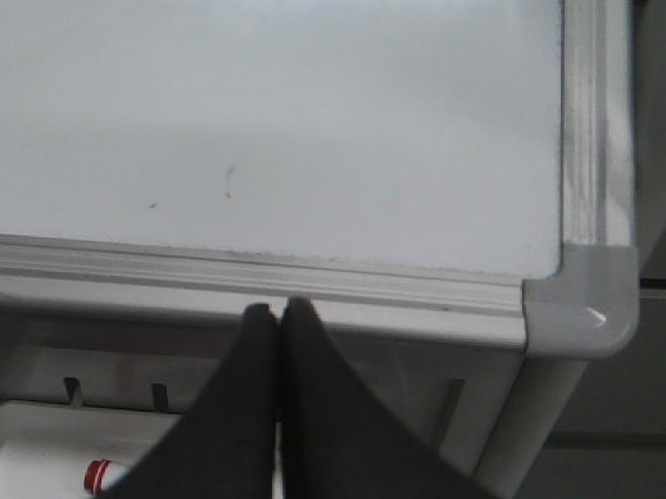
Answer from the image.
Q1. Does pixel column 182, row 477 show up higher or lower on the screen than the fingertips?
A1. Lower.

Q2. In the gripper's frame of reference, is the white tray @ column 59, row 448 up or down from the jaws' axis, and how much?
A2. Down by 0.157 meters.

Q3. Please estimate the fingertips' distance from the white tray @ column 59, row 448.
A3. 0.236 meters.

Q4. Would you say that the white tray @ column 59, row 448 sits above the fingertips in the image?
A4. No.

